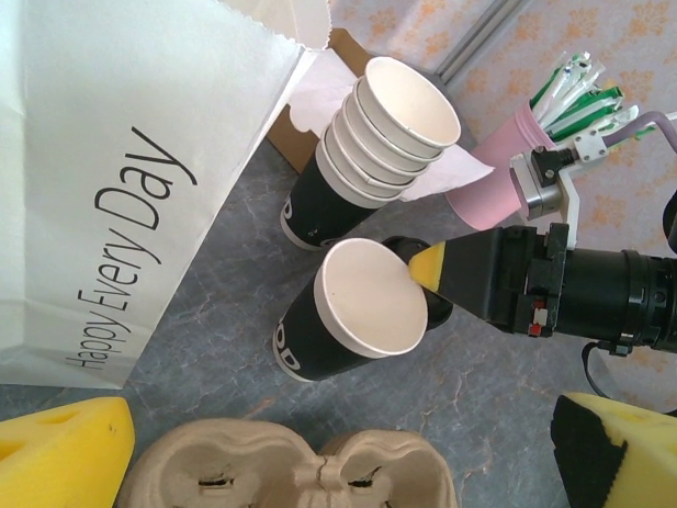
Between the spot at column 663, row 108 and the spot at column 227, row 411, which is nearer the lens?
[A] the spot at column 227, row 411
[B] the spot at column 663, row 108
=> A
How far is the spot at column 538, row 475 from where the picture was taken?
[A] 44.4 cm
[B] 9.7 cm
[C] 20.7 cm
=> A
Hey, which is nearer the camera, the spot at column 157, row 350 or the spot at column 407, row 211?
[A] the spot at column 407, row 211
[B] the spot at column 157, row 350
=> B
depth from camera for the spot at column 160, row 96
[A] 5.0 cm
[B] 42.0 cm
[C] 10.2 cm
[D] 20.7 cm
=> C
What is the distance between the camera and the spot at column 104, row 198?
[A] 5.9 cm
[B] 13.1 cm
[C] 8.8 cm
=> B
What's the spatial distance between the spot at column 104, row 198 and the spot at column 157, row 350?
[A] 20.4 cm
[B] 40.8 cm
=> A
